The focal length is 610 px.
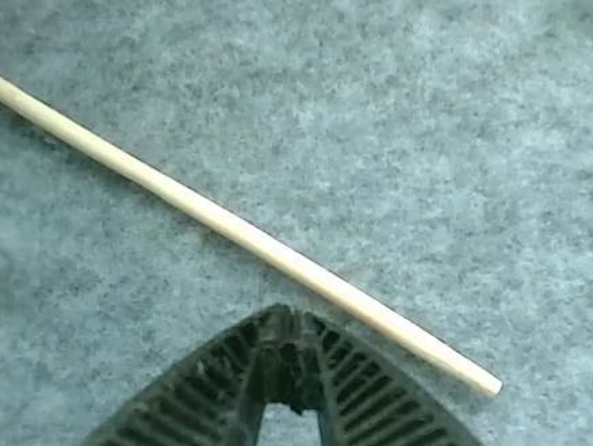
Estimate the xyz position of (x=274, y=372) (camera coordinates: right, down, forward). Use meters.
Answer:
(-0.004, 0.027, 0.111)

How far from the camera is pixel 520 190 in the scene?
152mm

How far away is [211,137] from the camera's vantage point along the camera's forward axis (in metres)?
0.163

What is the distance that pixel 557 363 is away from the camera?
0.142 meters

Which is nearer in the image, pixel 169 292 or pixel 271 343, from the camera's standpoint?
pixel 271 343

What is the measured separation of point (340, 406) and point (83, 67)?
124 millimetres

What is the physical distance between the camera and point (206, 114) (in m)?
0.165

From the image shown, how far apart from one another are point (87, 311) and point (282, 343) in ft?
0.217

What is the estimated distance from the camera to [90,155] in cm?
16.5

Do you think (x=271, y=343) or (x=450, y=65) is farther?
(x=450, y=65)

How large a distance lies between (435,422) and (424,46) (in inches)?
4.23

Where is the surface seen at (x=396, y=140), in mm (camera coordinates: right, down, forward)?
(26, -22, 158)

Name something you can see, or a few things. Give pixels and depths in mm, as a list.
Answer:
- lone chopstick [192, 201]: 157 mm

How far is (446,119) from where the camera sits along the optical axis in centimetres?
15.8

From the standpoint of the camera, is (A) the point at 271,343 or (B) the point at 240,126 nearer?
(A) the point at 271,343

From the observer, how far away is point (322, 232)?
155 mm

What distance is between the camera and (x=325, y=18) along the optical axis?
0.168m

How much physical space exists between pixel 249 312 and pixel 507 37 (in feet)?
0.329
